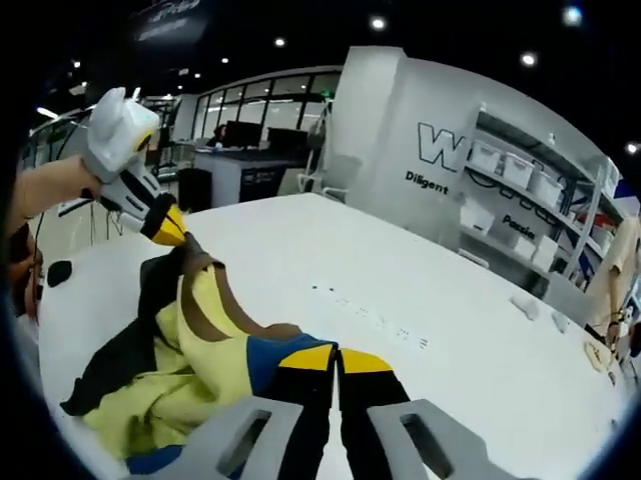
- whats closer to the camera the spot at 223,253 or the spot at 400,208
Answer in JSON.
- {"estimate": "spot at 223,253"}
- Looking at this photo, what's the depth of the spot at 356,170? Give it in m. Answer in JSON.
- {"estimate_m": 2.00}
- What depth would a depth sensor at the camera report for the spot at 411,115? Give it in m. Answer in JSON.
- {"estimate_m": 1.99}
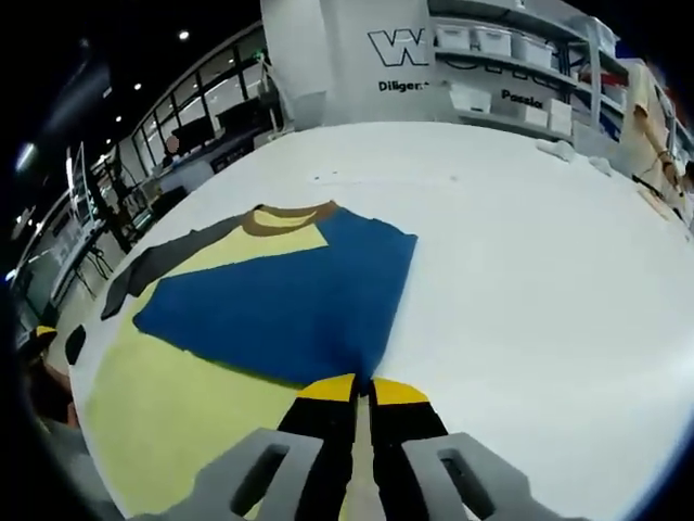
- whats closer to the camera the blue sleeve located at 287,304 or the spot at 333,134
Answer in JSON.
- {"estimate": "blue sleeve located at 287,304"}
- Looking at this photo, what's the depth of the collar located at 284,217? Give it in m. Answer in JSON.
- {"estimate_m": 0.28}
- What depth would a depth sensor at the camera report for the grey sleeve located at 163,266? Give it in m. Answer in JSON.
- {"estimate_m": 0.26}
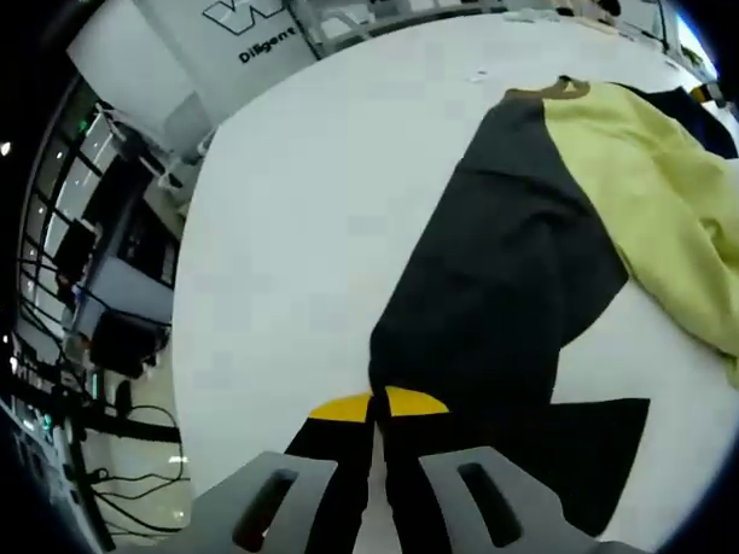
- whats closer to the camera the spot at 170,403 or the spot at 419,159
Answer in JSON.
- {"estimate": "spot at 419,159"}
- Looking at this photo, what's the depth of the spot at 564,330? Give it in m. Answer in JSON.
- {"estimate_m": 0.10}
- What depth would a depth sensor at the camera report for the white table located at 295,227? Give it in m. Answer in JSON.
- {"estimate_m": 0.21}
